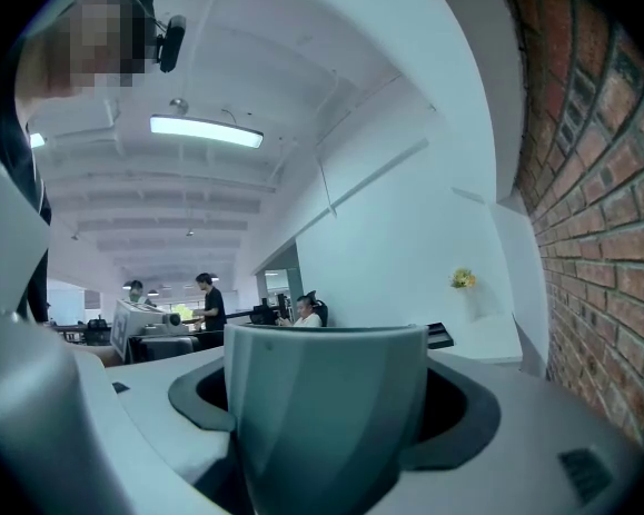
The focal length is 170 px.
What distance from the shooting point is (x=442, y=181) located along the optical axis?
1.00 m

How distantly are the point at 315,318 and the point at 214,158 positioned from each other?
109.90 inches

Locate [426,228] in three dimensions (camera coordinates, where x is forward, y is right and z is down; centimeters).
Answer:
(113.1, 78.7, -22.1)

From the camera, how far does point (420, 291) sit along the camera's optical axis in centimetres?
118.0

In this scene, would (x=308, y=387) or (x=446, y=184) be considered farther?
(x=446, y=184)

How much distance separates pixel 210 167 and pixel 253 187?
865mm

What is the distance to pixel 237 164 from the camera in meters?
2.59

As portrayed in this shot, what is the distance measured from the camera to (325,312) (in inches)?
72.06

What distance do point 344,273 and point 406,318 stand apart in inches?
32.24

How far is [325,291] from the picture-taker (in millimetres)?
2148

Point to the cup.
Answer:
(327, 416)

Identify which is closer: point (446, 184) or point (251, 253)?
point (446, 184)

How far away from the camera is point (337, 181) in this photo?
1.81 meters

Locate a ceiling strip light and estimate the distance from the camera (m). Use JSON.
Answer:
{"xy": [206, 130], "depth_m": 1.277}

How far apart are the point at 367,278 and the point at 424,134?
1.36 m

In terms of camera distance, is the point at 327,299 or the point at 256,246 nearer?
the point at 327,299

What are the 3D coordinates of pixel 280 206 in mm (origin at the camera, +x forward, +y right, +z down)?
(2990, -761, -942)

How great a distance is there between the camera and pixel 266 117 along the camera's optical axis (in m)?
1.60

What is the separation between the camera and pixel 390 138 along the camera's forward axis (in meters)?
1.24
